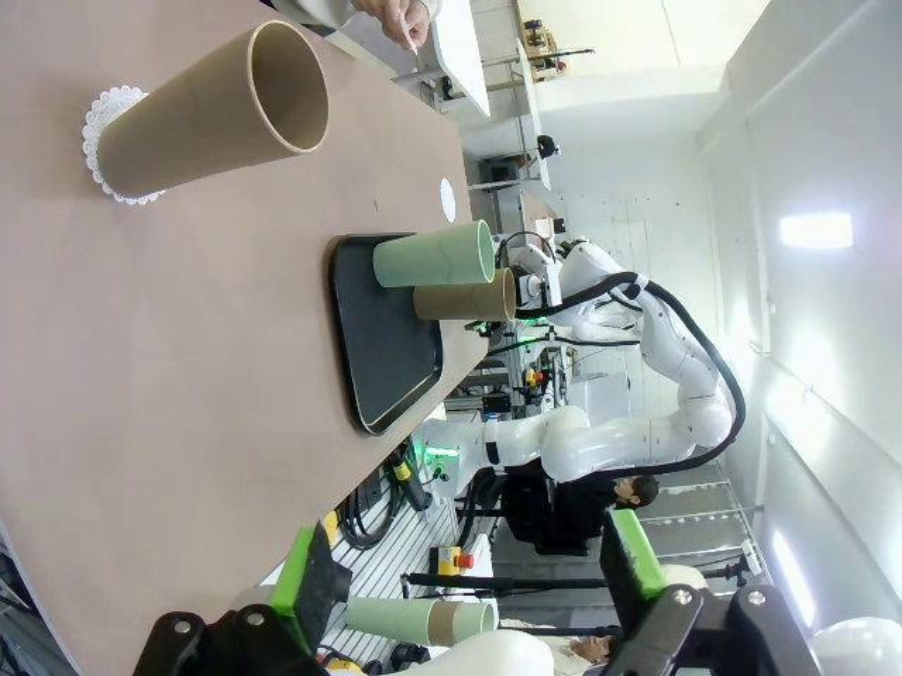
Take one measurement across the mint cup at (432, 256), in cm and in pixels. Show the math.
Physical size ≈ 7.0 cm
Endpoints: (430, 232), (436, 284)
Size in pixels = √((436 − 430)² + (284 − 232)²) = 52 px
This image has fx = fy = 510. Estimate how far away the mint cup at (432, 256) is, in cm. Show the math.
Depth = focal length × physical size ÷ size in pixels = 510 × 7.0 ÷ 52 = 68.7 cm
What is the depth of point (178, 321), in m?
0.366
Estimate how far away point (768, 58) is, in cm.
270.5
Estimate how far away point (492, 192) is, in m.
5.029
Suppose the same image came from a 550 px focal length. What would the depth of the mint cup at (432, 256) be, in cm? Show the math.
Depth = focal length × physical size ÷ size in pixels = 550 × 7.0 ÷ 52 = 74.0 cm
